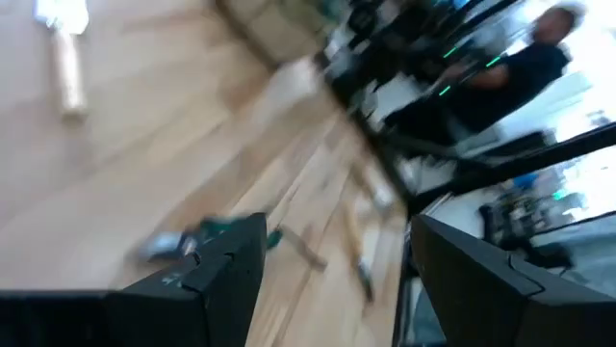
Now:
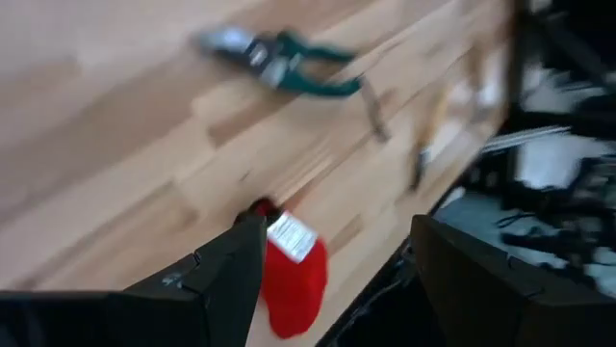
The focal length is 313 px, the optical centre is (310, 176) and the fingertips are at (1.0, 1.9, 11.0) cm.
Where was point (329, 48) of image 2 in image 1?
[244, 216]
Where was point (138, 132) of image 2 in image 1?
out of view
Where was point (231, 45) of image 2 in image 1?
[164, 247]
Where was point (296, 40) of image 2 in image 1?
[216, 221]
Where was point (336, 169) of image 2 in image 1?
[294, 313]
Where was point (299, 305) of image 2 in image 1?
out of view
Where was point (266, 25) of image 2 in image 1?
[187, 220]
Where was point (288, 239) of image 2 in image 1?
out of view
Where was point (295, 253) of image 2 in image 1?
out of view
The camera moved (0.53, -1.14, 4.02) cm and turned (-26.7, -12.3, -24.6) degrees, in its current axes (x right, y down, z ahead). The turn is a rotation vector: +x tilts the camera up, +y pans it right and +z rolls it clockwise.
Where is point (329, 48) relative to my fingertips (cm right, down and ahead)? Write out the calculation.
Match in image 1: (244, 216)
Lens distortion: small
Corrected for the turn = (244, 216) rotated by (26.7, 12.3, 24.6) degrees = (331, 52)
Shift in y = 52 - 48 = 4 px, too small to triangulate
Depth by eye ≈ 29.8 cm
Right of the camera = (x - centre x) × depth / focal length = (329 - 310) × 29.8 / 313 = 1.8 cm
Down from the camera = (y - centre y) × depth / focal length = (48 - 176) × 29.8 / 313 = -12.2 cm
From the fingertips = (right, down, depth) - fingertips = (1.8, -12.2, 29.8) - (1.0, 1.9, 11.0) = (0.8, -14.1, 18.8) cm
Between the fingers? no
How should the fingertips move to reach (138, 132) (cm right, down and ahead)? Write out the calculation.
Match in image 1: out of view, so can't triangulate
Depth by eye ≈ 21.3 cm
Right of the camera = (x - centre x) × depth / focal length = (138 - 310) × 21.3 / 313 = -11.7 cm
Down from the camera = (y - centre y) × depth / focal length = (132 - 176) × 21.3 / 313 = -3.0 cm
From the fingertips = (right, down, depth) - fingertips = (-11.7, -3.0, 21.3) - (1.0, 1.9, 11.0) = (-12.7, -4.9, 10.3) cm
Between the fingers? no
